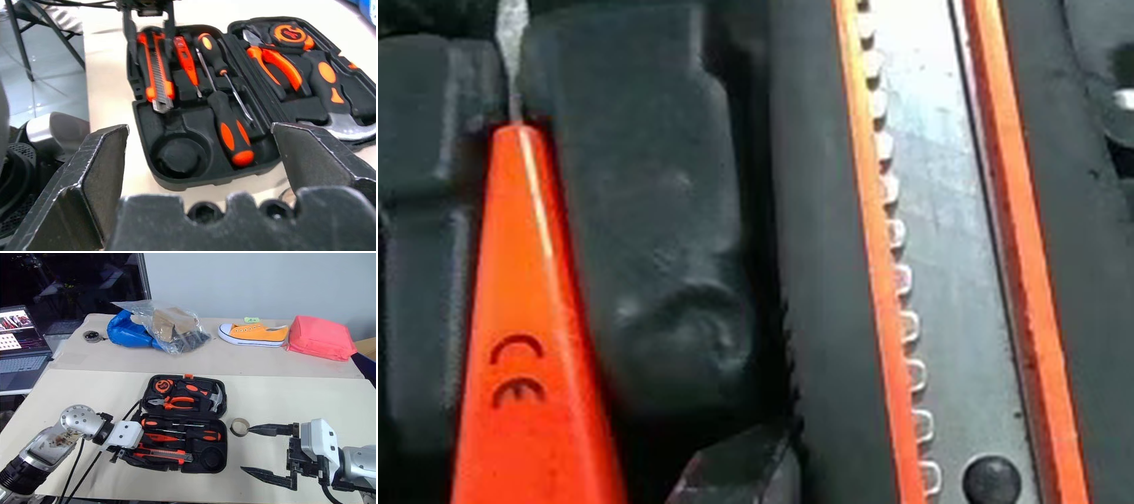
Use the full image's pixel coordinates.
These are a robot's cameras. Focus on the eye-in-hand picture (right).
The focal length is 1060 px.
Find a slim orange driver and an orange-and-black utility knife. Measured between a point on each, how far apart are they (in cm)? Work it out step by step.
Slim orange driver: pixel (532, 473), depth ≈ 9.8 cm
Orange-and-black utility knife: pixel (940, 371), depth ≈ 9.9 cm
Offset across the image ≈ 3.9 cm
Depth offset = 9.9 − 9.8 = 0.1 cm
Distance = √(offset across the image² + depth offset²) = √(3.9² + 0.1²) = 3.9 cm
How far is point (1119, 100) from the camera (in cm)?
10.9
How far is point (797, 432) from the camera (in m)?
0.102
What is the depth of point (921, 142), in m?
0.112
